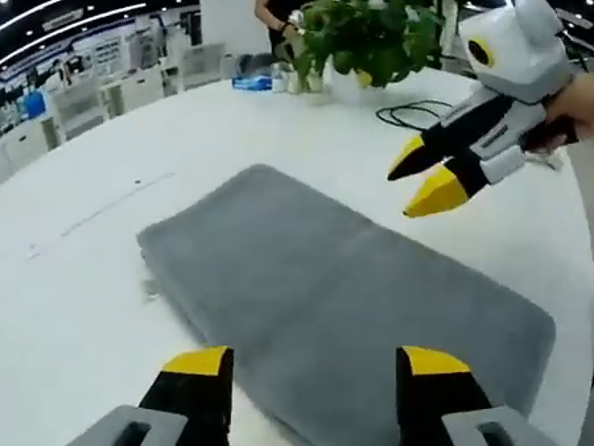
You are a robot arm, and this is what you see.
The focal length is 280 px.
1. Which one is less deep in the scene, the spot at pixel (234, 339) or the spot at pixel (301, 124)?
the spot at pixel (234, 339)
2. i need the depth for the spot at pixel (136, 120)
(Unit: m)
approximately 0.67 meters
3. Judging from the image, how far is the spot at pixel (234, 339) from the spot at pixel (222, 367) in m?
approximately 0.11 meters
